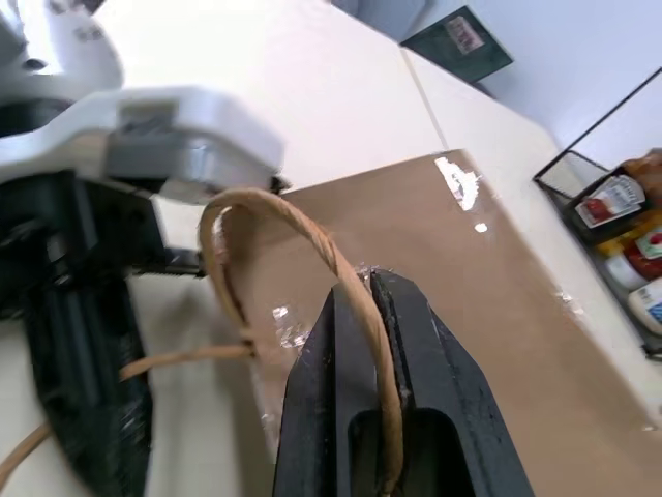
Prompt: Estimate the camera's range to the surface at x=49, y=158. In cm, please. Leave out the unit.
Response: 12.1

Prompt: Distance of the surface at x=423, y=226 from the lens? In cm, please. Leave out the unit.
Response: 17.7

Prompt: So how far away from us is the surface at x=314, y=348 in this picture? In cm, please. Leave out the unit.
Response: 7.2

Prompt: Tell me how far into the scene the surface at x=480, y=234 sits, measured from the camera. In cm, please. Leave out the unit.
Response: 16.8

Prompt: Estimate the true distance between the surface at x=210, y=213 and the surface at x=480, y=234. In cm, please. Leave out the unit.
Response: 10.9

